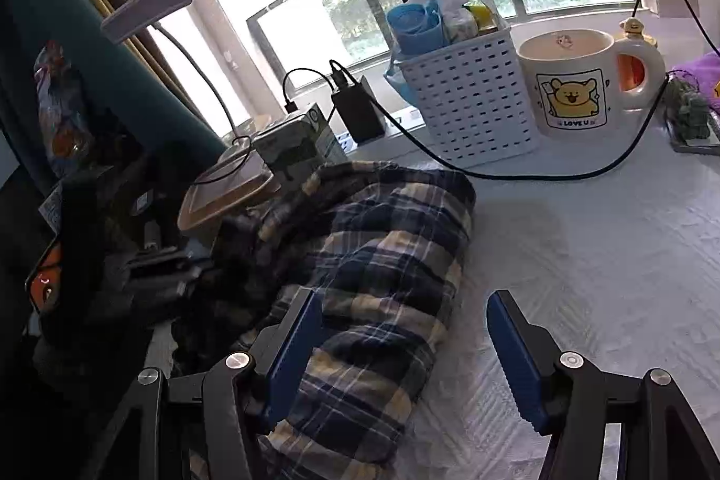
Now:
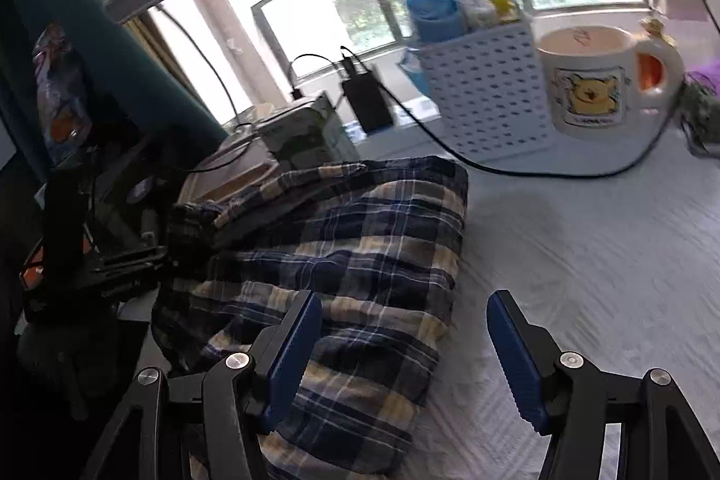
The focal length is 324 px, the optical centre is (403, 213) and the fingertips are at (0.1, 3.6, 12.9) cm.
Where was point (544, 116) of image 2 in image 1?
[526, 121]
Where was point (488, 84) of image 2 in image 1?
[470, 92]
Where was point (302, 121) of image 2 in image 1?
[296, 133]
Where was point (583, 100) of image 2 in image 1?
[564, 104]
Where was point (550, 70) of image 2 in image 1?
[531, 76]
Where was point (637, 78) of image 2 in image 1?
[619, 79]
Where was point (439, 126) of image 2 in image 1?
[426, 134]
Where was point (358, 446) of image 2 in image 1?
[361, 436]
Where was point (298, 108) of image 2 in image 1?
[292, 120]
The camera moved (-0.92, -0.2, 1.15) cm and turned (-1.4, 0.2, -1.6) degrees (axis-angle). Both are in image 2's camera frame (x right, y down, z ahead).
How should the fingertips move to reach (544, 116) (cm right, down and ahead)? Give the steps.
Same point in image 1: (526, 121)
Lens distortion: too large to triangulate
Estimated depth ≈ 22.7 cm
Right of the camera ≈ 10.9 cm
Down from the camera ≈ -7.6 cm
From the fingertips = (right, down, depth) − fingertips = (10.9, -7.6, 22.7) − (0.1, 3.6, 12.9) = (10.8, -11.2, 9.8) cm
Between the fingers? no
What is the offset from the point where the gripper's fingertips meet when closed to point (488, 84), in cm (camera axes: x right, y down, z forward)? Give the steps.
Same point in image 1: (470, 92)
Lens distortion: too large to triangulate
Estimated depth ≈ 21.8 cm
Right of the camera ≈ 6.2 cm
Down from the camera ≈ -9.5 cm
From the fingertips = (right, down, depth) − fingertips = (6.2, -9.5, 21.8) − (0.1, 3.6, 12.9) = (6.1, -13.1, 8.9) cm
Between the fingers? no
